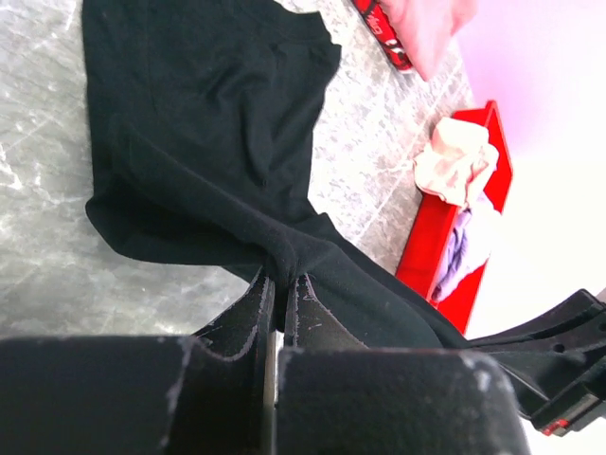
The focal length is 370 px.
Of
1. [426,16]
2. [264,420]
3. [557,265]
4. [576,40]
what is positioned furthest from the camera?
[557,265]

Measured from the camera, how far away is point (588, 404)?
264 mm

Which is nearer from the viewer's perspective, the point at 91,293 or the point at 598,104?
the point at 91,293

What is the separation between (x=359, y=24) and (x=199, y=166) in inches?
12.20

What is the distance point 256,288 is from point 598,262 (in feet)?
3.038

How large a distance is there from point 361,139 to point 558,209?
24.39 inches

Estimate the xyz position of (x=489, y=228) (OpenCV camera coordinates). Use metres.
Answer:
(0.368, -0.002, 0.724)

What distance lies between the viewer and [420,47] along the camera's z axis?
0.503 m

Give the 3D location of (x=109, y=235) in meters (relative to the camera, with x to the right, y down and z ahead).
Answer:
(-0.142, 0.004, 0.272)

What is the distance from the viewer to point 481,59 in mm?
724

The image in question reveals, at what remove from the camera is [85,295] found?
0.289 meters

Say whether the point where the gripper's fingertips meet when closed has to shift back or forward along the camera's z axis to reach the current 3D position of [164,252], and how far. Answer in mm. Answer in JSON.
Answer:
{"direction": "forward", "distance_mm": 101}

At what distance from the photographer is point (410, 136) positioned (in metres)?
0.634

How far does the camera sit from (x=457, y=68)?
731mm

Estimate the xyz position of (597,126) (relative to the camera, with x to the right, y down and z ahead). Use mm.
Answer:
(607, -212, 753)

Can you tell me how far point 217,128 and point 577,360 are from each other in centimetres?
34.2

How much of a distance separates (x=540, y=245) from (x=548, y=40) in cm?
44.3

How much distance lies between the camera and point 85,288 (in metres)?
0.288

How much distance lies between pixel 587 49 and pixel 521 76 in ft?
0.372

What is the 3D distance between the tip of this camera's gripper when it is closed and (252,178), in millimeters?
239

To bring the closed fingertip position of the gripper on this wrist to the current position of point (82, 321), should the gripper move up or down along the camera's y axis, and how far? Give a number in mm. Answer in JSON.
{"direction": "down", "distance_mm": 55}

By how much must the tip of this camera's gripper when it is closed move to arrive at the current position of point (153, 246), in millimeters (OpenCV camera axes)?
(-96, -6, 107)

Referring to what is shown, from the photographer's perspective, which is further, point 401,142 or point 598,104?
point 598,104

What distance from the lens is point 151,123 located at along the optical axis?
29.2cm

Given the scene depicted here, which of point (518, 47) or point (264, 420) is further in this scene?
point (518, 47)

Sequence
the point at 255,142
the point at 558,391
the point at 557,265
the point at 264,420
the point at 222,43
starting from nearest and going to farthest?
the point at 264,420
the point at 558,391
the point at 222,43
the point at 255,142
the point at 557,265

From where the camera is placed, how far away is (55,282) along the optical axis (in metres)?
0.271
